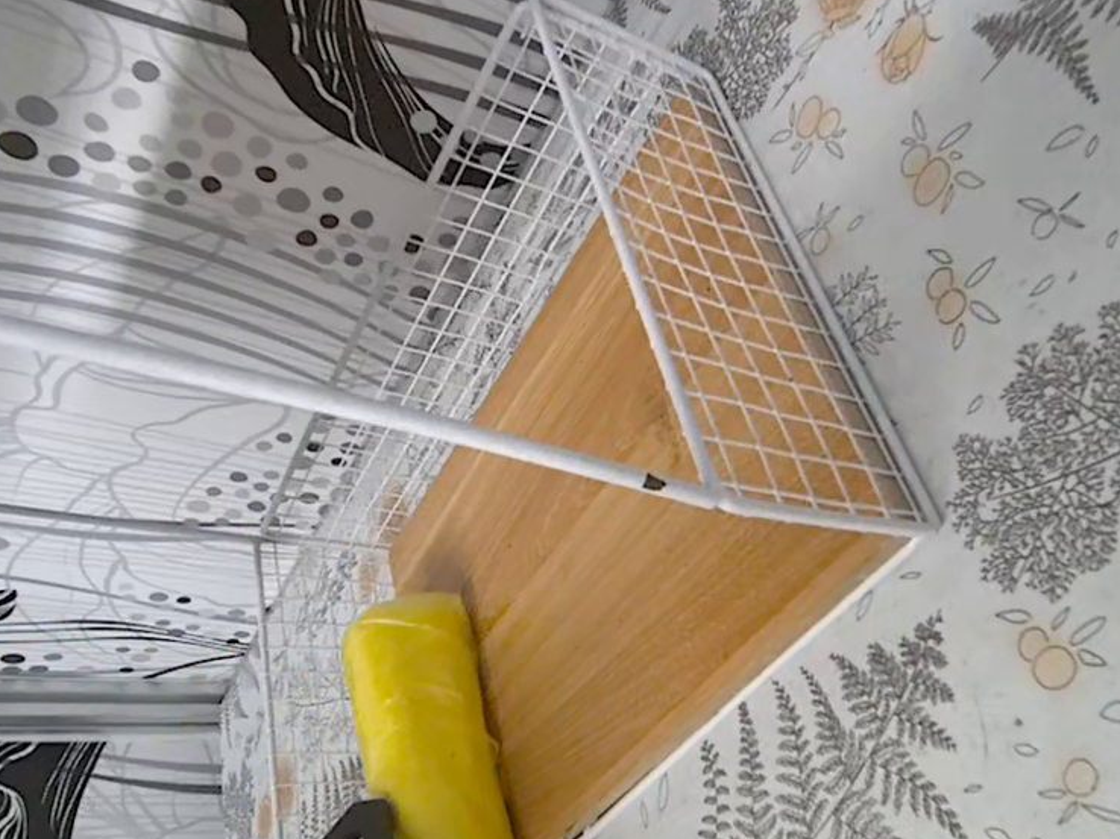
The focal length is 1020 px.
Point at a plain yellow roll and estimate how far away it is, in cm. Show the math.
Position in the image: (405, 648)
Edges: (373, 794), (495, 769)
Size in pixels = √((495 − 373)² + (794 − 769)²) = 125 px
Real size ≈ 4.8 cm
Distance from the camera = focal length × real size ÷ size in pixels = 1020 × 4.8 ÷ 125 = 39.2 cm
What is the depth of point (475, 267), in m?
0.53
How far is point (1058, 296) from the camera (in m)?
0.26
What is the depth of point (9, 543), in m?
0.67
